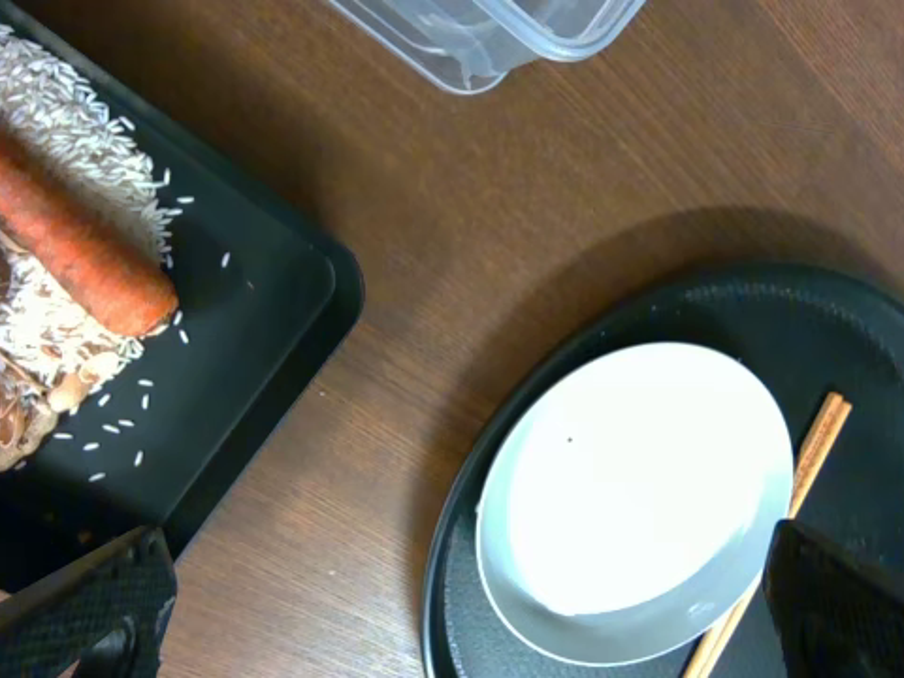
what's the forward distance to the white bowl near (x=637, y=490) from the fingertips along the gripper's axis
(Unit: millimeters) Answer in JSON.
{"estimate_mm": 201}
The carrot near (x=102, y=270) — how far ahead of the fingertips along the approach axis? (Unit: millimeters) Answer in JSON.
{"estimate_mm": 143}
what's the side-to-side gap from the fingers to the carrot near (x=102, y=270)
(Unit: millimeters) Answer in JSON. Count right as positive.
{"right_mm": -137}
Gripper needs to go left or right to reach the white bowl near (x=637, y=490)? Answer in JSON.
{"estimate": "right"}
